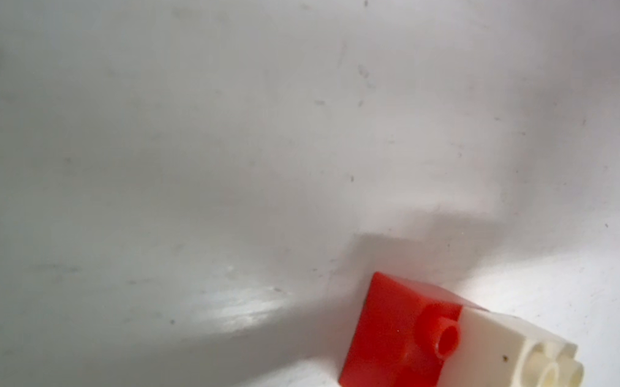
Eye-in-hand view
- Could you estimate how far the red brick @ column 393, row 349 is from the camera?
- It's about 9.7cm away.
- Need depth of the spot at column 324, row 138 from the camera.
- 9.0cm from the camera.
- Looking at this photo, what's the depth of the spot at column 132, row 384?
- Maybe 8.1cm.
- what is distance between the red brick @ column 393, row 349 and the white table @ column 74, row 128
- Straight line: 7.6cm.
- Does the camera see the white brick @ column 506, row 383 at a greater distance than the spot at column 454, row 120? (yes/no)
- No
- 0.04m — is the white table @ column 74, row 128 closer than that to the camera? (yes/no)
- No
